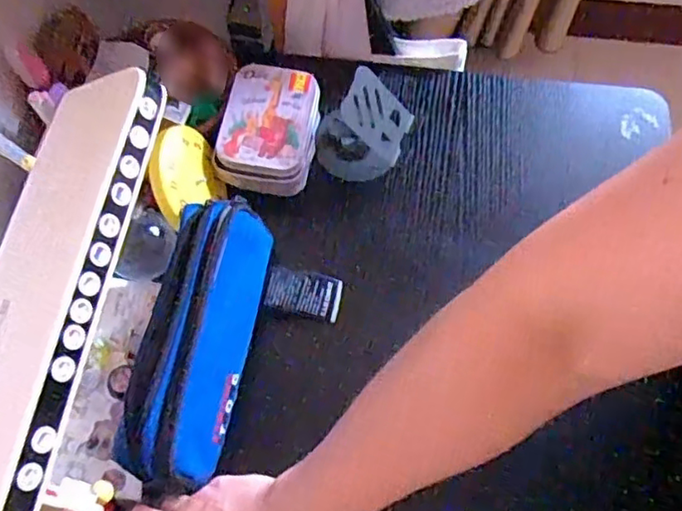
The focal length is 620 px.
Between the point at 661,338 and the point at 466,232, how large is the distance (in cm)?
35.7

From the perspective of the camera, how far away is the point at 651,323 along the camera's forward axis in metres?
0.259

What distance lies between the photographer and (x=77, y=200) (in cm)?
28.6

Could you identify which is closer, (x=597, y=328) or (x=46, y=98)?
(x=597, y=328)

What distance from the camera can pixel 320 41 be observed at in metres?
0.614

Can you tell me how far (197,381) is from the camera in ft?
1.649

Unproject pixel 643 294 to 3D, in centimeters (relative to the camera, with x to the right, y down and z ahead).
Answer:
(12.4, 1.6, 25.4)

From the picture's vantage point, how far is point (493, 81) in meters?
0.629

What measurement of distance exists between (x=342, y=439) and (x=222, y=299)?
184 mm

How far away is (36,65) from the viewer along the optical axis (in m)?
0.505

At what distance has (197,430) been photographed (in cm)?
48.7

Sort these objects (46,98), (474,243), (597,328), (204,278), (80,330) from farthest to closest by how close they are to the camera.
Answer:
1. (474,243)
2. (204,278)
3. (46,98)
4. (597,328)
5. (80,330)

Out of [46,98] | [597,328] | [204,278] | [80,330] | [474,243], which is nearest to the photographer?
[80,330]

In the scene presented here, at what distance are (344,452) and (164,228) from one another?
9.51 inches

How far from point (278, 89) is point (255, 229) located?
0.464 ft

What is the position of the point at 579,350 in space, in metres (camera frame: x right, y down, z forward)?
(0.111, 0.044, 0.288)

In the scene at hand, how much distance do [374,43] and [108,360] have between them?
1.283 ft

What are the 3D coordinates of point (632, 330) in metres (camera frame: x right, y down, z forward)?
(0.125, 0.032, 0.266)

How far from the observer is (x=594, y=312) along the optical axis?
273 millimetres

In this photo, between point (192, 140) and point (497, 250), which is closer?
point (192, 140)

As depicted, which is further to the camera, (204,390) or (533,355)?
(204,390)

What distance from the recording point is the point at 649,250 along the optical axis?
0.243 meters
